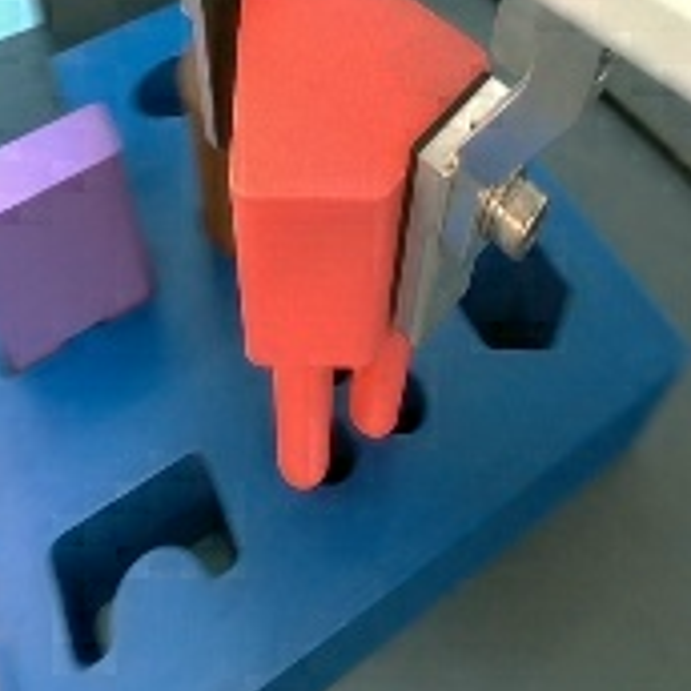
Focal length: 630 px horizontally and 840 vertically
Of the surface at (90, 335) and the surface at (46, 190), the one nearer the lens is the surface at (46, 190).
The surface at (122, 447) appears at a camera distance of 19 cm.
Measured from the camera, the surface at (130, 383) is 20 cm away.
From the camera's viewpoint, the farther of the surface at (616, 291) and the surface at (170, 560) is the surface at (616, 291).
The estimated depth of the surface at (608, 455) from the camera is 24 cm.
Going straight from the surface at (170, 560) to the surface at (608, 455) covers 16 cm.
The distance from the surface at (90, 335) to the surface at (122, 447) is 4 cm.
